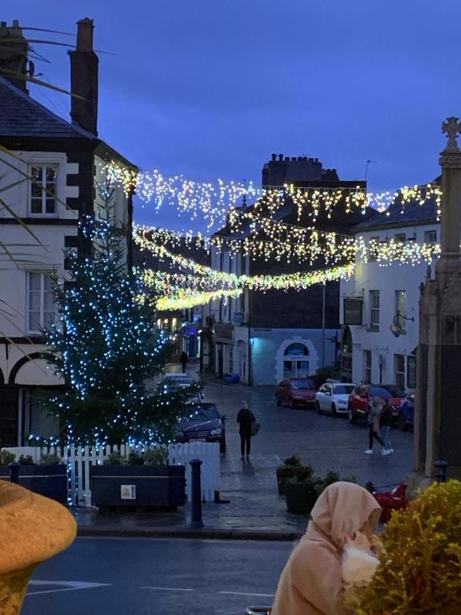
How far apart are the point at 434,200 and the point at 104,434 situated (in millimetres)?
26019

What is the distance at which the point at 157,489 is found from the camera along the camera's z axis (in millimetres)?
19002

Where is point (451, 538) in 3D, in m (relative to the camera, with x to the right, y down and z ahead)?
(0.61, 0.64, 3.04)

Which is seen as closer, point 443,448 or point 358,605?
point 358,605

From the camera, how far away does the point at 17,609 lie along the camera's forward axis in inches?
118

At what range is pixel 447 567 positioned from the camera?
2997 millimetres

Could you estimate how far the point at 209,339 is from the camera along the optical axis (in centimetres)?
7969

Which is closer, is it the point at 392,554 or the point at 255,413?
the point at 392,554

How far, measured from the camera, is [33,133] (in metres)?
26.3

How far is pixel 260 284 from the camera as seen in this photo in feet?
196

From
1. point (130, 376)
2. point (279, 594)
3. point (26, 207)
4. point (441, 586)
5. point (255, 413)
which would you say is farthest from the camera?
point (255, 413)

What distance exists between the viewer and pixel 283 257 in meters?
63.0

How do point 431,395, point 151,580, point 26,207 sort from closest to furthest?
point 151,580 → point 431,395 → point 26,207

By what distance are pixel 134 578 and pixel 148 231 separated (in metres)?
28.6

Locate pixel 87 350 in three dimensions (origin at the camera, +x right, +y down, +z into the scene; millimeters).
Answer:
(-2701, 823, 21042)

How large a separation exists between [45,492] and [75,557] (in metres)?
4.67

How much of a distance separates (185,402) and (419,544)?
61.5ft

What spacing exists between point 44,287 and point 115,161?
4.31 meters

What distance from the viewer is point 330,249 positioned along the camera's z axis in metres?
54.8

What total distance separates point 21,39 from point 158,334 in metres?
17.2

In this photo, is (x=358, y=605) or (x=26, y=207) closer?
(x=358, y=605)

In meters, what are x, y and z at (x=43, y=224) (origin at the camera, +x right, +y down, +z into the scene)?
(-4.40, -1.96, 26.19)

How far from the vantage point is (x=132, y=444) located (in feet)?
69.2
